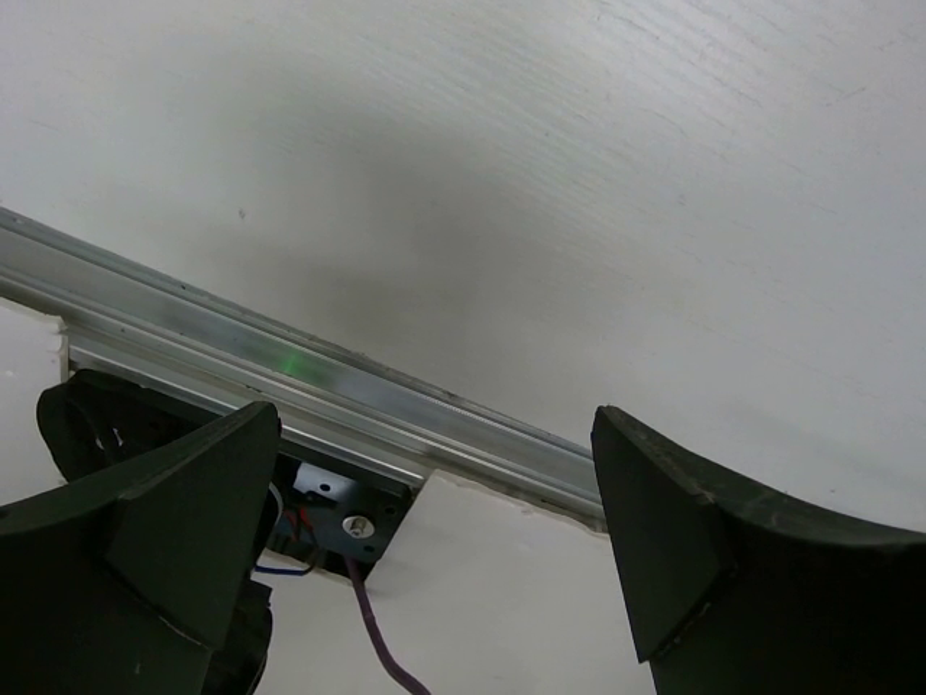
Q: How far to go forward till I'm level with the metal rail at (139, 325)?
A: Approx. 114 mm.
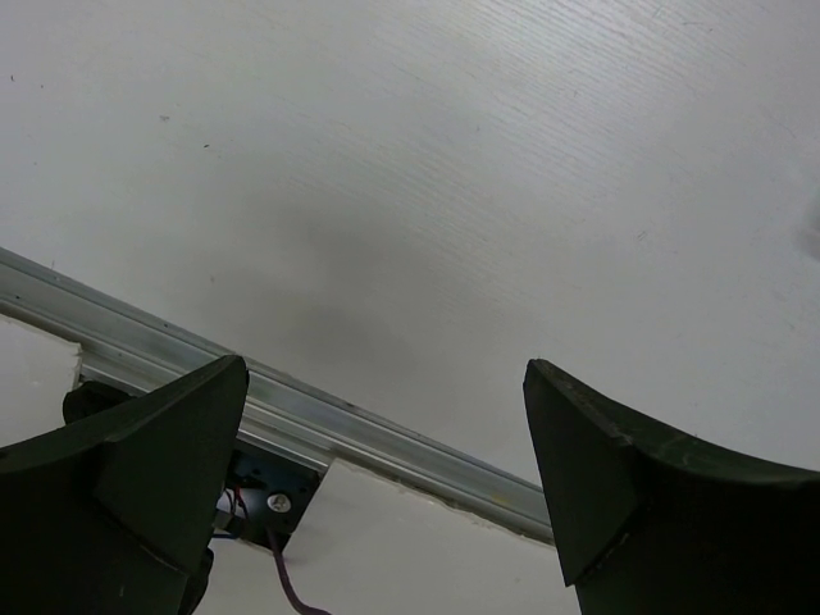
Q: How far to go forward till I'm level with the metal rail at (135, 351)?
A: Approx. 133 mm.
